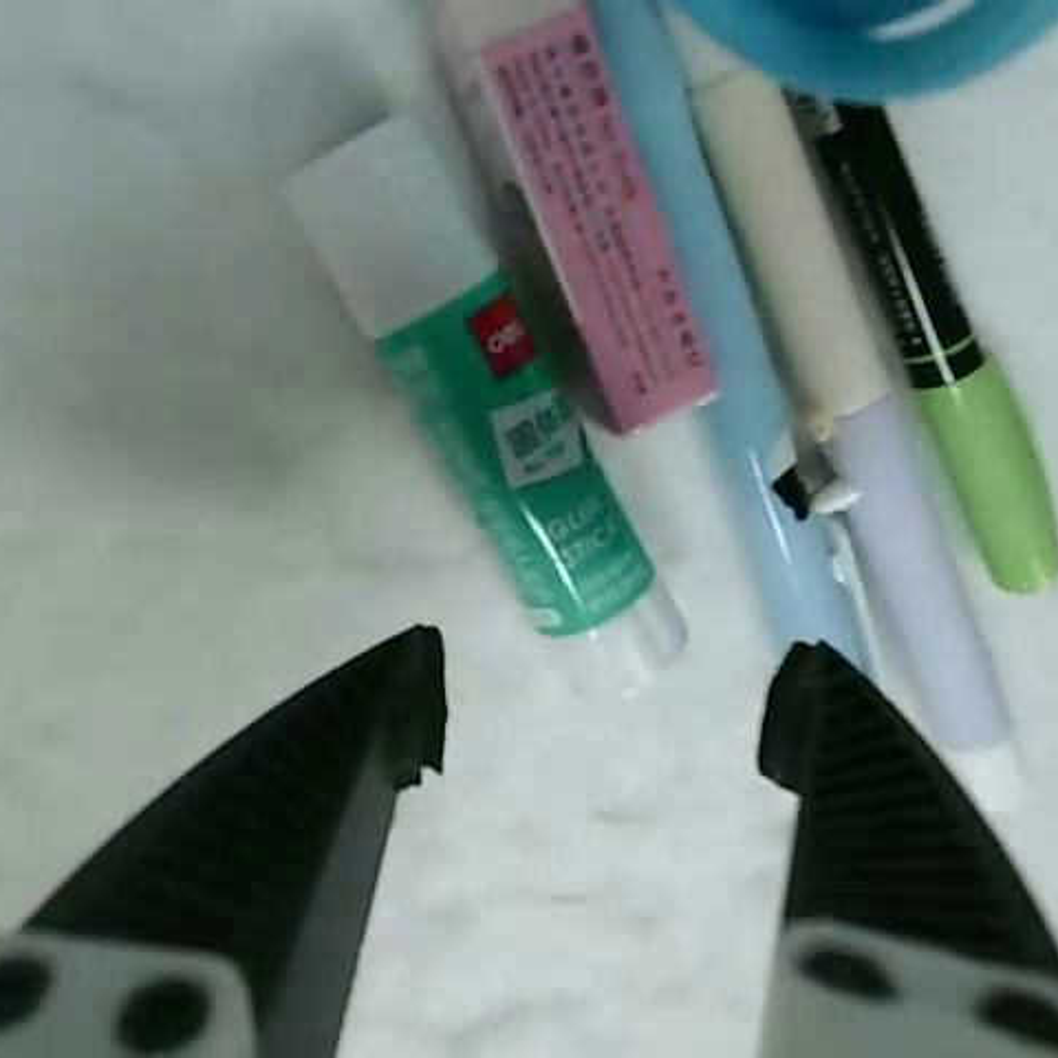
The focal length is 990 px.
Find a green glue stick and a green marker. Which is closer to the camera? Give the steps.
Green glue stick: at (415, 270), depth ≈ 13.1 cm
Green marker: at (973, 408), depth ≈ 15.6 cm
Comparison: 13.1 < 15.6
Closer to the camera: green glue stick
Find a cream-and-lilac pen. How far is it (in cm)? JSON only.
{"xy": [829, 342], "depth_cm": 15.0}
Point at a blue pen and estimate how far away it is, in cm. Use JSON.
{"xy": [748, 424], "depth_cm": 15.1}
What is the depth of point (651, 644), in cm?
15.3
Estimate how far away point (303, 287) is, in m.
0.140
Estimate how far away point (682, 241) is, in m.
0.142
